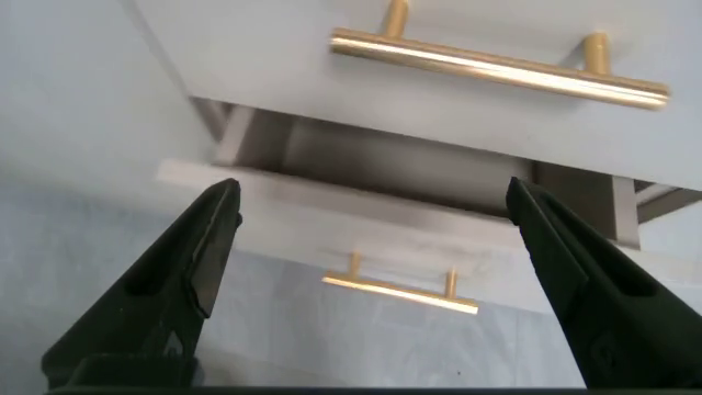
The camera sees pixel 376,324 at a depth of 0.73 m.
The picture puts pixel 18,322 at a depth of 0.74 m.
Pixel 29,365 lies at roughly 0.71 m from the camera.
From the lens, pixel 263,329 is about 0.73 m away.
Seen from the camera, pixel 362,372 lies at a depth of 0.70 m.
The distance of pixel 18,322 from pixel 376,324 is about 0.75 m.
